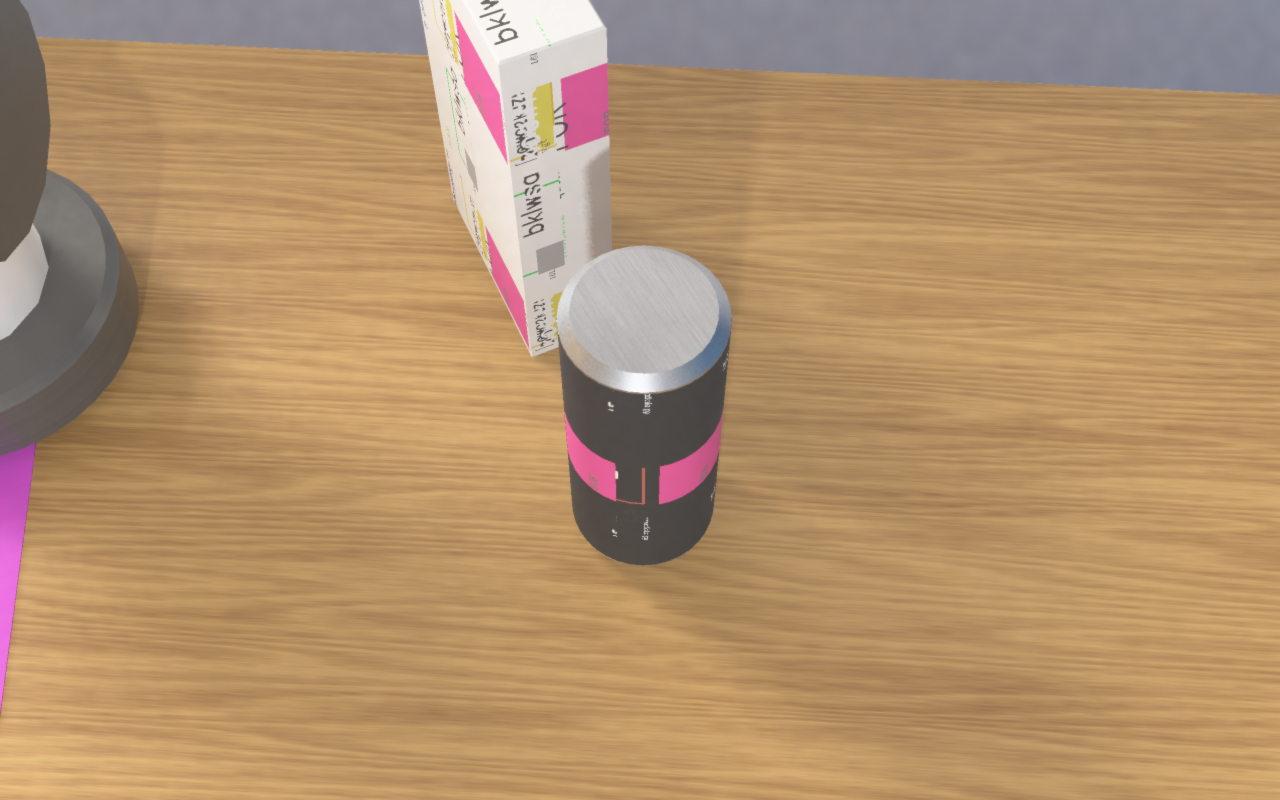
Q: The surface at 584,0 is how far from the camera?
A: about 472 millimetres
Q: What distance separates the can at 643,400 from the camera?
A: about 452 millimetres
Q: what's the real distance the surface at 690,392 to the surface at 584,0
A: about 127 millimetres
Q: whether the surface at 50,65 is farther from the viewer than the surface at 37,707
A: yes
Q: From the camera, how far is the box at 526,142?
A: about 496 millimetres
